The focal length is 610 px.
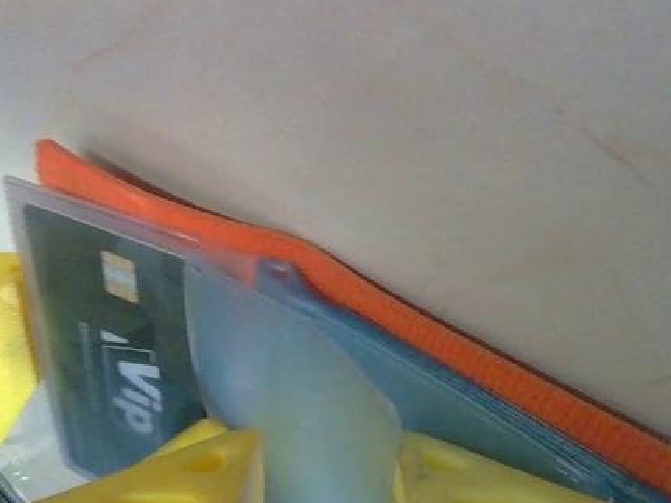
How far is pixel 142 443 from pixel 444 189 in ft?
0.345

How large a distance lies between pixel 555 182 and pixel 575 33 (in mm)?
18

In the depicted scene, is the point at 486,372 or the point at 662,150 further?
the point at 486,372

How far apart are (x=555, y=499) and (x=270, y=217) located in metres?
0.065

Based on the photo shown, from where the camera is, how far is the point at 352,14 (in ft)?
0.280

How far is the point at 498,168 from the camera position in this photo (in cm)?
8.0

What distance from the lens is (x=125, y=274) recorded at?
0.416ft

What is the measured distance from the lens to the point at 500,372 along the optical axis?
0.289 feet

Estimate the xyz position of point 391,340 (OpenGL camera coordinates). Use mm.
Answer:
(9, -14, -97)

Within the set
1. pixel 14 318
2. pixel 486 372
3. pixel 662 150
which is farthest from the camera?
pixel 14 318

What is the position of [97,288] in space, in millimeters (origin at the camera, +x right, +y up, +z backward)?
(-53, -8, -135)

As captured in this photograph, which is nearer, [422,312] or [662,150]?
[662,150]

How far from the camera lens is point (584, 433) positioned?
8.2 cm

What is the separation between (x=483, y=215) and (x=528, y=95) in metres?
0.017

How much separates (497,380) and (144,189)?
0.088 m

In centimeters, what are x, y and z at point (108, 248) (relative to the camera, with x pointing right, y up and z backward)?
(-4.8, 0.1, -12.7)

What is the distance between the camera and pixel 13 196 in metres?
0.140

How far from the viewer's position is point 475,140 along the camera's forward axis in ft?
0.264

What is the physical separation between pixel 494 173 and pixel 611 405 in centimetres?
3.4

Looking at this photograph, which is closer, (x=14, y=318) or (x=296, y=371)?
(x=296, y=371)

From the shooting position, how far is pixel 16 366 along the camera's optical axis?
0.557 feet

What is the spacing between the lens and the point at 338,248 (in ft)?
0.340

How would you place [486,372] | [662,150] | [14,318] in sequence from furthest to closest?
[14,318]
[486,372]
[662,150]
